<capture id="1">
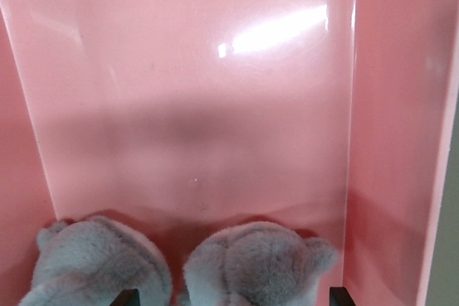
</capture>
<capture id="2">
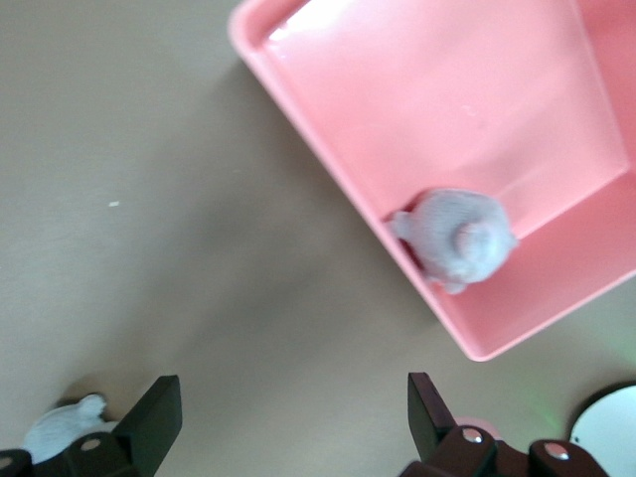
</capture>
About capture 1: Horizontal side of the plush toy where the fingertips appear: right
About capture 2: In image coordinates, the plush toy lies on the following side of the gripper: right.
